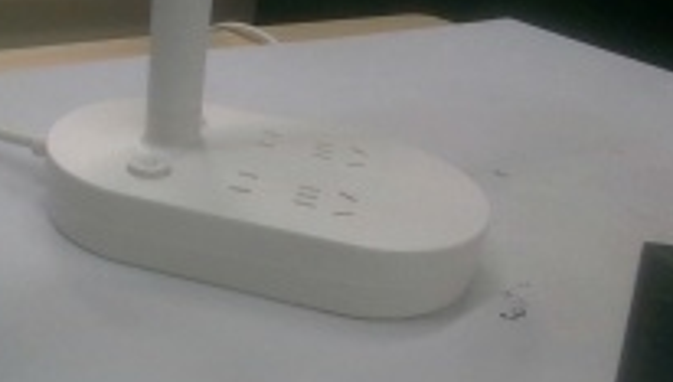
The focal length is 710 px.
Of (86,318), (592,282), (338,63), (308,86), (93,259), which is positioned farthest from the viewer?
(338,63)

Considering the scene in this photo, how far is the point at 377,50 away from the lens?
564 mm

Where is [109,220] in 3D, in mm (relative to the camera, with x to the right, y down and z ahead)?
(-82, 11, 246)

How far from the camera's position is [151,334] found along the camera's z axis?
221 mm

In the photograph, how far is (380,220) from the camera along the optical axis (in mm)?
256

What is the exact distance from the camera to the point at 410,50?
579mm

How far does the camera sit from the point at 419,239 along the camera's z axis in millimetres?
249

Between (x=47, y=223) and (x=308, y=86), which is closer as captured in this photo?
(x=47, y=223)

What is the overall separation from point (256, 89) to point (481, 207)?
0.205m

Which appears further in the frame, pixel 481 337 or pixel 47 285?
pixel 481 337

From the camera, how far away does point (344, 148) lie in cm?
30.8

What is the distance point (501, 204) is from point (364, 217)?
122 mm

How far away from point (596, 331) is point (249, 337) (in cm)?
13.1

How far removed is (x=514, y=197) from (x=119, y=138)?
0.196m

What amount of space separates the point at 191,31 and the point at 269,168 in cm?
6.0

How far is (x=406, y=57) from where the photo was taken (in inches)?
22.20

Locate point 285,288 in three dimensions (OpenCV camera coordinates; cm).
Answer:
(-1.8, 3.5, 24.8)

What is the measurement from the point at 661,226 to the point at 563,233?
59 millimetres

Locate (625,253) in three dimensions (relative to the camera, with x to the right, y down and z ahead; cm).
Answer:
(12.6, 2.8, 33.6)

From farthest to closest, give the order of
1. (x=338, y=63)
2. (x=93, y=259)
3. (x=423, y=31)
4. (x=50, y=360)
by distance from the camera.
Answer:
(x=423, y=31)
(x=338, y=63)
(x=93, y=259)
(x=50, y=360)

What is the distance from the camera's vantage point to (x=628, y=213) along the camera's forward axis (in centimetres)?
37.5

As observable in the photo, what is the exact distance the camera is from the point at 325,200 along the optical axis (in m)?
0.262

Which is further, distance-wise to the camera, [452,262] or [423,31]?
[423,31]
